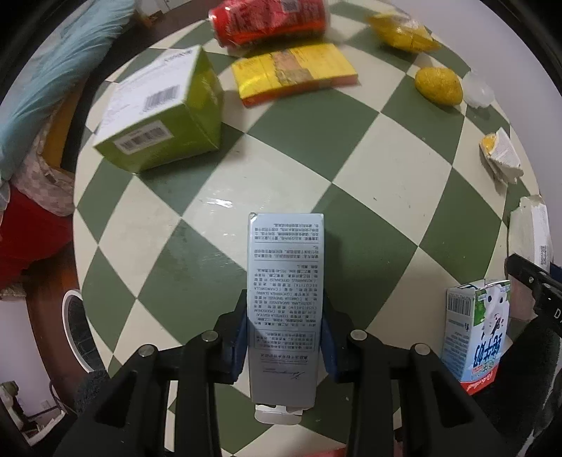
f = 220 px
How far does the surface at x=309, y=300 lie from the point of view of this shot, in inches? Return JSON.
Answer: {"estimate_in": 3.7}
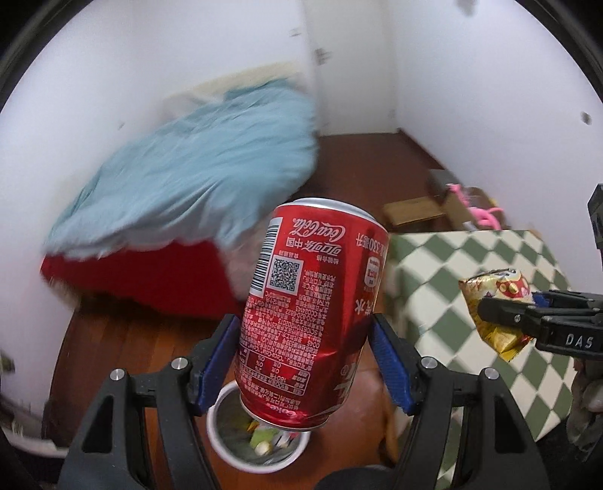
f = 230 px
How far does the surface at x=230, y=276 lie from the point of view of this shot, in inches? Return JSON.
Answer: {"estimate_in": 27.4}
